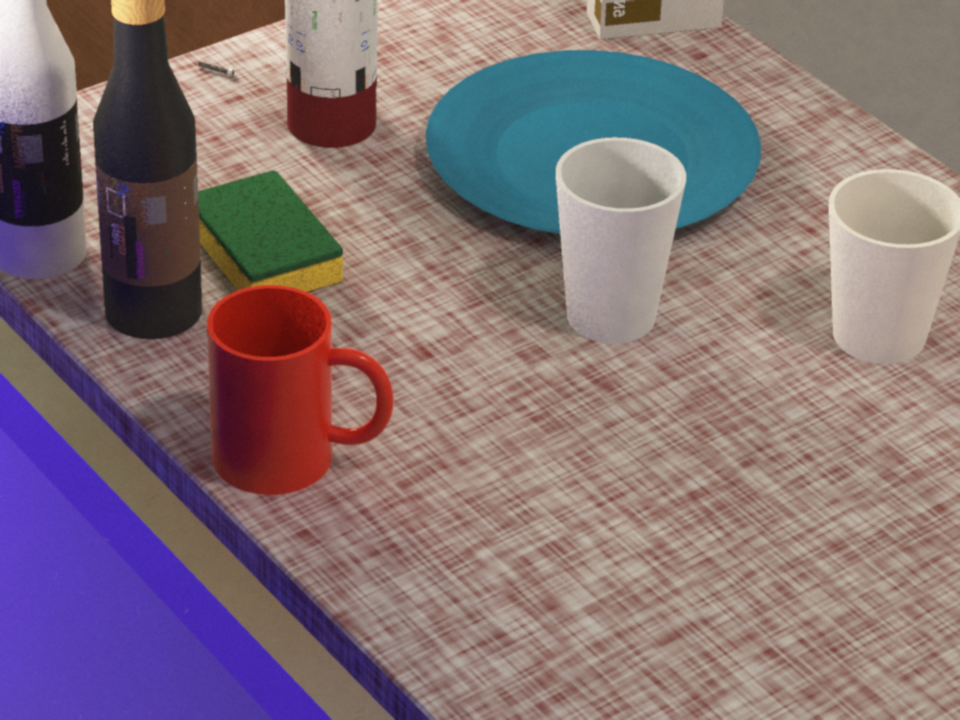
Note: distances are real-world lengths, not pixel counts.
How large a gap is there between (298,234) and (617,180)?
0.203 metres

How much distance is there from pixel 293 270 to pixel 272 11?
1.277 m

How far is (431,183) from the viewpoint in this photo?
194.2cm

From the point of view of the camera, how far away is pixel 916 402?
1.775 meters

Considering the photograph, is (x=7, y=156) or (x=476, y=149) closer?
(x=7, y=156)

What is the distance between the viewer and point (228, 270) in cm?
184.6

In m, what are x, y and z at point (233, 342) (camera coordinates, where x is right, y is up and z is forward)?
(-0.141, 0.010, 1.697)

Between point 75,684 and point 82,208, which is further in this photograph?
point 82,208

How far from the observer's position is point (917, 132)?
3.299 m

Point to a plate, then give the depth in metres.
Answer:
(574, 103), 2.015 metres

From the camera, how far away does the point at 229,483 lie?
5.570 feet

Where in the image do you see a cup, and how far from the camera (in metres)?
(616,234), 1.750 metres

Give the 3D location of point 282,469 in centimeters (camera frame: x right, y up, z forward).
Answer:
(-11.2, -6.2, 168.2)

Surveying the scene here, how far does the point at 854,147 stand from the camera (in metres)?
1.989

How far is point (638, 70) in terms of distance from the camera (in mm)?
2032

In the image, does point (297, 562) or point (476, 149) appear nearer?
point (297, 562)

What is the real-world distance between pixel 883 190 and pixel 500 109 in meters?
0.310

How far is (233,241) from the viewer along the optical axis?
6.039 ft

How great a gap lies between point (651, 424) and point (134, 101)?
0.356 m
